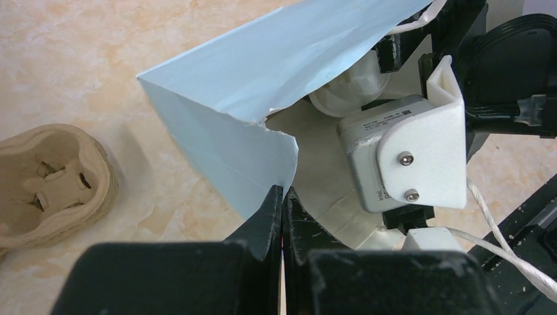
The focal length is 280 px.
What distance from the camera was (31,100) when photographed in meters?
0.349

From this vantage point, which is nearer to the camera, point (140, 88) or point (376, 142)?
point (376, 142)

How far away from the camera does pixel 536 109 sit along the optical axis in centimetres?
13.5

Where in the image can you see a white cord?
[493, 224]

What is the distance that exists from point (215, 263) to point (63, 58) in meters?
0.470

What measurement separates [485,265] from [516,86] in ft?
1.136

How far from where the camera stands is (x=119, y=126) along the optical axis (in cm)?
35.7

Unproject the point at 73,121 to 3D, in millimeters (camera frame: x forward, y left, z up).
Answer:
(349, 261, 45)

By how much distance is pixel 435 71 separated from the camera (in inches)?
5.02

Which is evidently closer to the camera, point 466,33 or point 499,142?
point 466,33

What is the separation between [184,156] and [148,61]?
15.3 centimetres

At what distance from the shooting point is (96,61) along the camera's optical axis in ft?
1.255

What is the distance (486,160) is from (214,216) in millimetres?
421

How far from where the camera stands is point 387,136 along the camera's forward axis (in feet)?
0.353

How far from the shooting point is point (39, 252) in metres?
0.296

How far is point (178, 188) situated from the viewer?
13.58 inches

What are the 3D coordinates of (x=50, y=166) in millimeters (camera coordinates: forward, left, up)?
(293, 243, -9)

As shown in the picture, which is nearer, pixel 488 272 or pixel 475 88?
pixel 475 88
